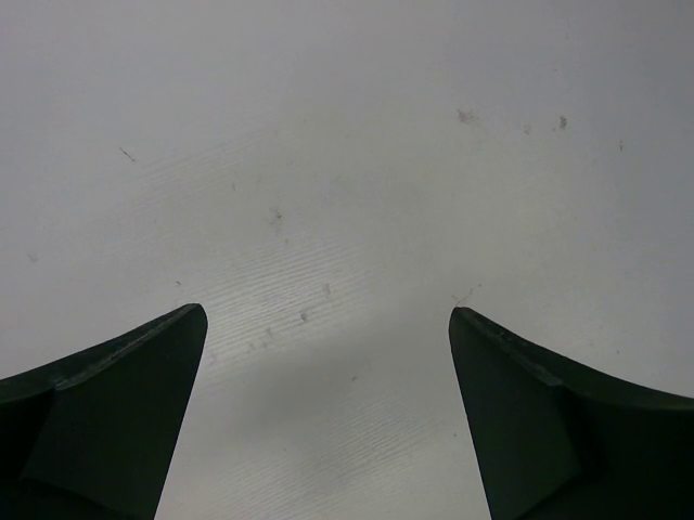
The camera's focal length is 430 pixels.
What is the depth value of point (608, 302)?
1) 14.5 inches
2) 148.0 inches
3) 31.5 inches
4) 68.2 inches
1

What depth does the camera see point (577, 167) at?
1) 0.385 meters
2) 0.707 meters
1

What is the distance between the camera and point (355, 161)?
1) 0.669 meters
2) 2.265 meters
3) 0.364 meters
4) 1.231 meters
3

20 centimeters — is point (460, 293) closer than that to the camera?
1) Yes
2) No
2

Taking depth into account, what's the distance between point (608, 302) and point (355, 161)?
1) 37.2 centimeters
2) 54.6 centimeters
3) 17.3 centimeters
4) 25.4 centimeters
4

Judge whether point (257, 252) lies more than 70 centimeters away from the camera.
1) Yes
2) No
2

